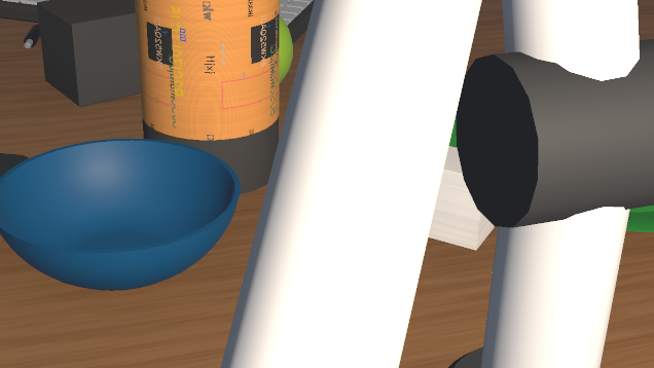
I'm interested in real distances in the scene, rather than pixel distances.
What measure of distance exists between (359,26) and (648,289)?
35.1 centimetres

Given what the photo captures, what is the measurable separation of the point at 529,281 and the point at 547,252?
15 millimetres

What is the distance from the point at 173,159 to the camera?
0.612 meters

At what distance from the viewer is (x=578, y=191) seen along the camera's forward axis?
0.344 metres

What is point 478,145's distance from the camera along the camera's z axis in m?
0.371

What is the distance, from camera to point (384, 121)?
269 mm

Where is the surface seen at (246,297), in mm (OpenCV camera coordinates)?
(-22, 30, 273)

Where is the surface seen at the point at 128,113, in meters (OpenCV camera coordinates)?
(-0.147, -0.052, 0.761)

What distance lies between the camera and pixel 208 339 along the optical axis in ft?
1.682

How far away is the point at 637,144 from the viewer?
34.3 cm

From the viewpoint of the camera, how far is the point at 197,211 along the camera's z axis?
1.958ft

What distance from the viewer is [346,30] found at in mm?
276

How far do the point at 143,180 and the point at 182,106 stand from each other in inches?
1.98

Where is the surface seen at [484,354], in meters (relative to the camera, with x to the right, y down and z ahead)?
(0.065, 0.070, 0.414)

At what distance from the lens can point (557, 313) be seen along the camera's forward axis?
1.240 feet
